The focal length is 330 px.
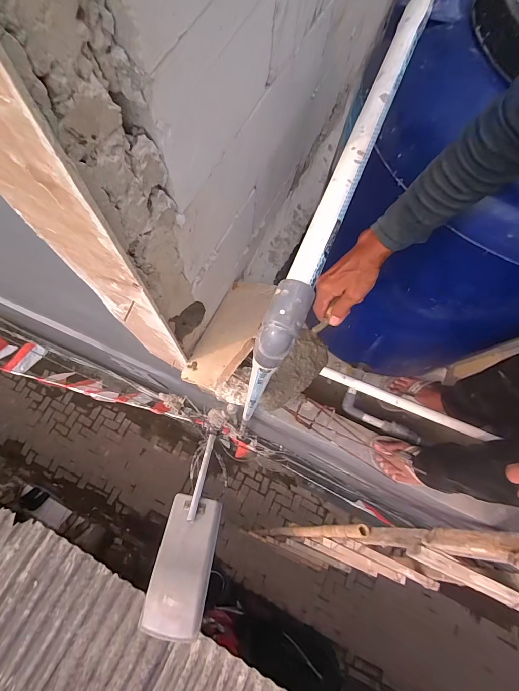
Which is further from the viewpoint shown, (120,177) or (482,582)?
(482,582)

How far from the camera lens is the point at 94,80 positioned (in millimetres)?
259

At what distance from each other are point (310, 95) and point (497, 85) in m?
0.486

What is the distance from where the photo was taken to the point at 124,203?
356 millimetres

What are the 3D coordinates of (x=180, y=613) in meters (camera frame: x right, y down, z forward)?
(-0.189, 0.609, 0.768)

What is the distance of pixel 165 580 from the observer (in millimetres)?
773

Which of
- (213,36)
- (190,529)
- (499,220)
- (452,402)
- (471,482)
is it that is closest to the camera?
(213,36)

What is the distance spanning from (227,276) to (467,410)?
76.7cm

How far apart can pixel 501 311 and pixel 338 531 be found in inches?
49.99

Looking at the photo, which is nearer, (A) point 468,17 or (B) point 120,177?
(B) point 120,177

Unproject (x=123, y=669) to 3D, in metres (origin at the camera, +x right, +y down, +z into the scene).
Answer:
(-0.583, 1.349, 1.390)

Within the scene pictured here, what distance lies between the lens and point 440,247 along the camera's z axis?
0.673m

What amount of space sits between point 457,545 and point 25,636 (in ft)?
5.693

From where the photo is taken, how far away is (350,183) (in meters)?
0.318

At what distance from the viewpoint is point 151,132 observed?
1.117 ft

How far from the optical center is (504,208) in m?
0.484

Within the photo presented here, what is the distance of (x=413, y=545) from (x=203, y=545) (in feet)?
2.383

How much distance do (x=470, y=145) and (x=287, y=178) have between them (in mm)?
671

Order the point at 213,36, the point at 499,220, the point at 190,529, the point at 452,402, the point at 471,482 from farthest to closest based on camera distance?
the point at 452,402, the point at 190,529, the point at 471,482, the point at 499,220, the point at 213,36

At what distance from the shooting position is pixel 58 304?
6.442ft

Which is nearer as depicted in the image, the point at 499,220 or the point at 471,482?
the point at 499,220

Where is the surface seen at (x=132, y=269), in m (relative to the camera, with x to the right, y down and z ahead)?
(-0.165, -0.099, 0.409)

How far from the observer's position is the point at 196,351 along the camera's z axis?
884 millimetres
